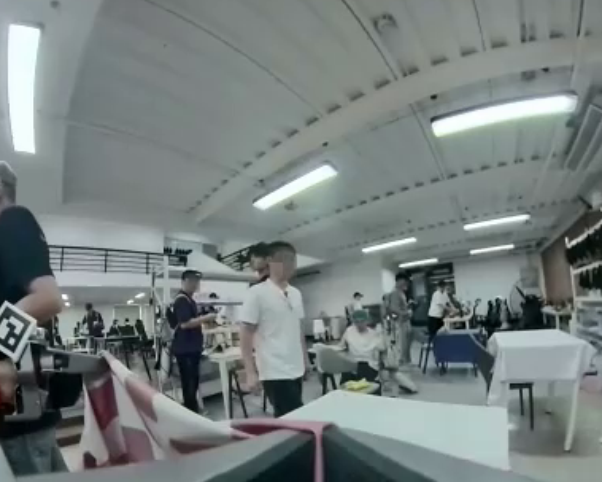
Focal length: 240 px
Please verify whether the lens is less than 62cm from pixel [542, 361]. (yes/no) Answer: no
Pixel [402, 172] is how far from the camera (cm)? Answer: 322.0cm or so.
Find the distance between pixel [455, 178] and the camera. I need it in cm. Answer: About 316.2cm.
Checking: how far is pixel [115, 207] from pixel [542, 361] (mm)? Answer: They're about 5017mm apart.
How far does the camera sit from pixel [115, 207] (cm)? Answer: 323.3cm.
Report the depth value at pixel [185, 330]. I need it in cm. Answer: Its depth is about 222.0cm.
